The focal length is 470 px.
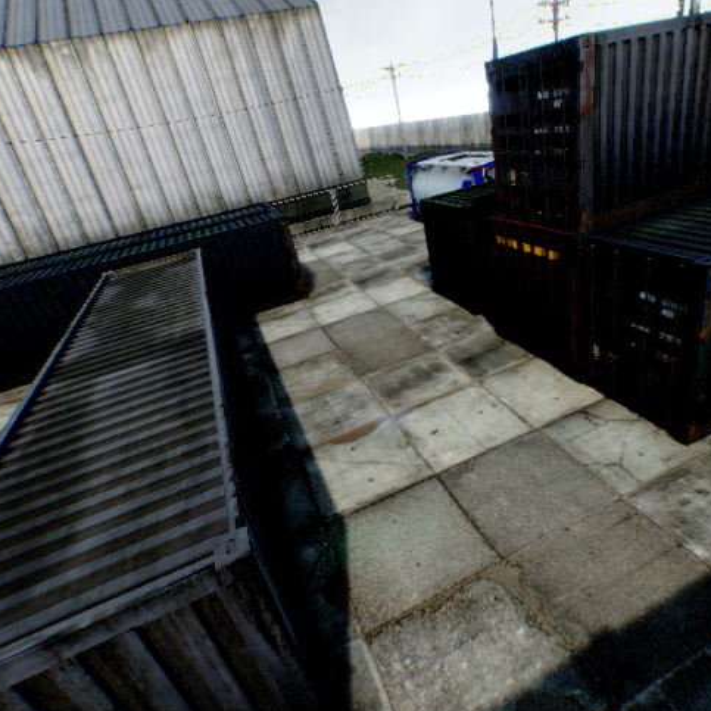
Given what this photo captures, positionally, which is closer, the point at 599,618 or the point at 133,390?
the point at 599,618

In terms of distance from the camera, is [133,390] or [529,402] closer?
[133,390]

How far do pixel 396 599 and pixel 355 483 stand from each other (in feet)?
7.76

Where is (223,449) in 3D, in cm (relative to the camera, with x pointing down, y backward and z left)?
(89, -460, 122)

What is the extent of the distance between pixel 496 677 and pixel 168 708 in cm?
327

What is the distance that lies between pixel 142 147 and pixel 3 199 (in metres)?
7.06

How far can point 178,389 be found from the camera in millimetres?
6260

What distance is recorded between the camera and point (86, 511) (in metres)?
4.49

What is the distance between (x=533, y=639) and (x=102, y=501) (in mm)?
4743

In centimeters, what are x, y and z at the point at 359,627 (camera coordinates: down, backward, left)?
(337, -589, -8)

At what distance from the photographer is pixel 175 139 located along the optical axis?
2664 centimetres

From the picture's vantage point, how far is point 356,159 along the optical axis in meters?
29.1

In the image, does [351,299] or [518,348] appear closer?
[518,348]

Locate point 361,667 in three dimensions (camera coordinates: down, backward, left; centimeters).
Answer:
(358, -547, -9)

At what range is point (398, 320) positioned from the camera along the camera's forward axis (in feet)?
45.8

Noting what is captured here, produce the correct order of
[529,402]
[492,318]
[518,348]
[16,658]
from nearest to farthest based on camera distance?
[16,658]
[529,402]
[518,348]
[492,318]

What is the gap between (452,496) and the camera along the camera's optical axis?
7360 millimetres

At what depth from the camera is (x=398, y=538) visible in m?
6.94

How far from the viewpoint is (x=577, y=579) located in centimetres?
565

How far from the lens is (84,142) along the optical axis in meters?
25.7

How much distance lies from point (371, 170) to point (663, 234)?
4640 centimetres

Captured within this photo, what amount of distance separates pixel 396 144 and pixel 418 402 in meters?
62.6

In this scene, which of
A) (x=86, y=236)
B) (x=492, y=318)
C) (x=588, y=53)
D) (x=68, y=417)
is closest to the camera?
(x=68, y=417)
